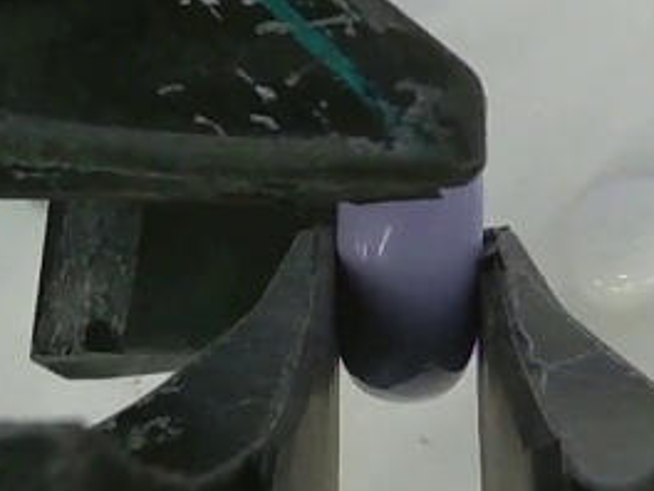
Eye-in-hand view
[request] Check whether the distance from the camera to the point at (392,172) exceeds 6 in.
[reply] Nope.
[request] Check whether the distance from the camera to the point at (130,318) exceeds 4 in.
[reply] Yep.
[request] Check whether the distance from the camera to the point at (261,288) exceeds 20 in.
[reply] Nope.
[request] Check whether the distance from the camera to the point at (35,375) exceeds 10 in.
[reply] Yep.
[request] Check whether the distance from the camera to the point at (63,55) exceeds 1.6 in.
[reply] Yep.
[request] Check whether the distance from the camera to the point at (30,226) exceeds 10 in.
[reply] Yep.
